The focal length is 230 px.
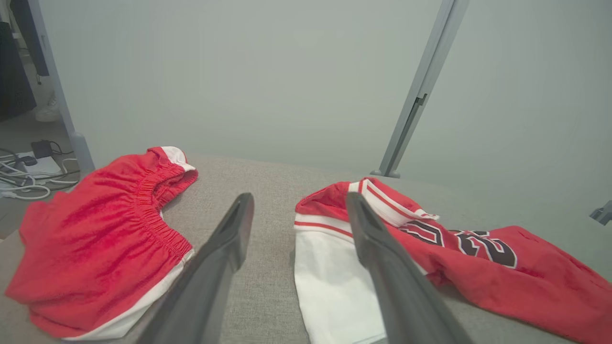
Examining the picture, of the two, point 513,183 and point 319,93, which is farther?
point 513,183

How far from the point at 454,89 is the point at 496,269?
60.3 centimetres

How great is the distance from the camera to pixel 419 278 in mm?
64

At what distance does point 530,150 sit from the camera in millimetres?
774

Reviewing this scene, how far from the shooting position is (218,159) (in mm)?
448

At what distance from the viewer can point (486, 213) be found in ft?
1.358

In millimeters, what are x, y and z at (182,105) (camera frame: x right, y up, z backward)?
(-349, 219, -658)

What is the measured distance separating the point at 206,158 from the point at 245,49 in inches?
12.91

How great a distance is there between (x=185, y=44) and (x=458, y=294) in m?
0.741

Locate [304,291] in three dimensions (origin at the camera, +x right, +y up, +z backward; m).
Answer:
(-0.001, -0.103, -0.223)

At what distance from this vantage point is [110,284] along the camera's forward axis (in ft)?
0.587

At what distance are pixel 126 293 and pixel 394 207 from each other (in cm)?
24.3

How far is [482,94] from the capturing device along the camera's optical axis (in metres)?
0.675

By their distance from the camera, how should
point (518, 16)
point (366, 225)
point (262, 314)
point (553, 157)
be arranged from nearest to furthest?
point (366, 225)
point (262, 314)
point (518, 16)
point (553, 157)

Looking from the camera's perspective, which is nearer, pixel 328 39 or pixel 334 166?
pixel 328 39

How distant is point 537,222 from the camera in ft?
1.374

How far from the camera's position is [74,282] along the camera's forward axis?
0.168 m

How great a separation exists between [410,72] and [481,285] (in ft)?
1.917

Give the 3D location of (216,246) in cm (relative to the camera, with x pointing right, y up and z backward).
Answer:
(-2.9, -2.1, -7.6)

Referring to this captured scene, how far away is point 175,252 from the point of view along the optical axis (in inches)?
8.39

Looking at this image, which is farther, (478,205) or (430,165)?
(430,165)

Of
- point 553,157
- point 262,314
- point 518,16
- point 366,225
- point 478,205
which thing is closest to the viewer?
point 366,225

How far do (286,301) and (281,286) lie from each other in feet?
0.051
